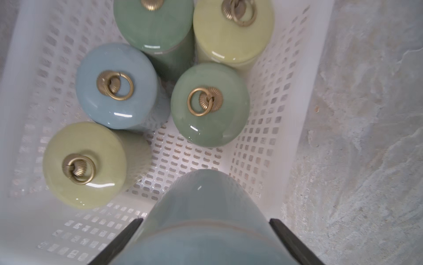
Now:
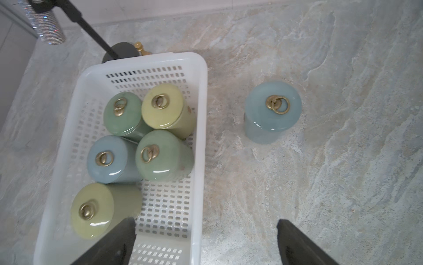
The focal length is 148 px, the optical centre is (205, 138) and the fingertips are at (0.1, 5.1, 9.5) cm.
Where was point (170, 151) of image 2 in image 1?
[239, 109]
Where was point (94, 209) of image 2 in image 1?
[94, 167]
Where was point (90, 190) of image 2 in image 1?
[83, 134]
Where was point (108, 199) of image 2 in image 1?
[118, 156]
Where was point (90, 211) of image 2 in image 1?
[86, 170]
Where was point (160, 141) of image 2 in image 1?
[225, 87]
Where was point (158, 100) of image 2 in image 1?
[238, 6]
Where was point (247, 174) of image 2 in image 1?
[293, 159]
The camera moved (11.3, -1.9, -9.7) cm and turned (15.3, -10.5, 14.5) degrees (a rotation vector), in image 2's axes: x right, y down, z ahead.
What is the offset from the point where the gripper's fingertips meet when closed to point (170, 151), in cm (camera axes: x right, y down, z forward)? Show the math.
Match in image 1: (239, 109)
Lens distortion: small
Without the rotation = (239, 109) rotated by (-15.3, 10.5, -14.5) degrees = (264, 137)
Shift in x = 264 - 170 = 94 px
Pixels from centre = 264 - 205 = 59 px
Depth = (focal length × move right - pixels from centre × move ahead) / shift = (148 × 11.3 - 59 × (-9.7)) / 94 = (1672.4 - (-572.3)) / 94 = 2244.7 / 94 = 23.9 cm
Right of the camera ≈ -5.6 cm
Down from the camera ≈ 1.9 cm
Offset = (right, down, depth) - fingertips = (-5.6, 1.9, 23.9) - (0.1, 5.1, 9.5) = (-5.7, -3.2, 14.4) cm
Would closing now pinch that exact spot? no
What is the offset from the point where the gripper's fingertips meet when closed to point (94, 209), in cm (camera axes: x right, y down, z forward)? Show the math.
Match in image 1: (94, 167)
Lens distortion: small
Without the rotation = (94, 167) rotated by (-15.3, 10.5, -14.5) degrees = (137, 230)
Shift in x = 137 - 94 = 43 px
Pixels from centre = 137 - 205 = -68 px
Depth = (focal length × move right - pixels from centre × move ahead) / shift = (148 × 11.3 - (-68) × (-9.7)) / 43 = (1672.4 - 659.6) / 43 = 1012.8 / 43 = 23.6 cm
Right of the camera ≈ -17.7 cm
Down from the camera ≈ 10.4 cm
Offset = (right, down, depth) - fingertips = (-17.7, 10.4, 23.6) - (0.1, 5.1, 9.5) = (-17.8, 5.3, 14.1) cm
Would closing now pinch that exact spot? no
